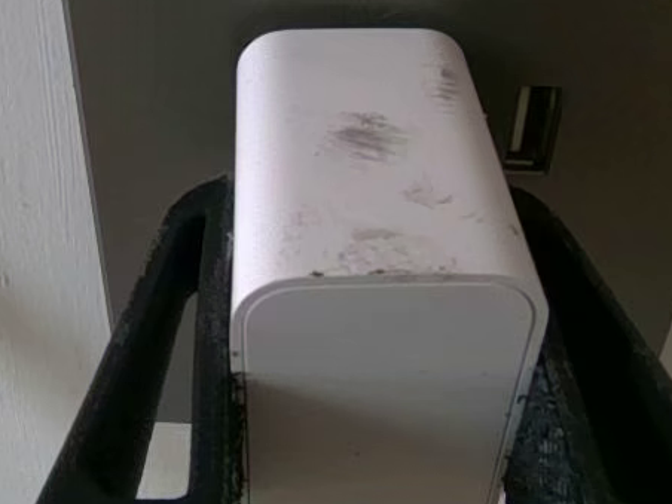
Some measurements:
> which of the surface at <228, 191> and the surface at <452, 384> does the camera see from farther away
the surface at <228, 191>
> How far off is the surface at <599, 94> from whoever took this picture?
0.128 m
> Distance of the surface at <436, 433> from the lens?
0.102 m
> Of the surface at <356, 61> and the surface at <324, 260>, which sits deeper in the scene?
the surface at <356, 61>
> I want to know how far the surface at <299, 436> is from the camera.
0.102 m
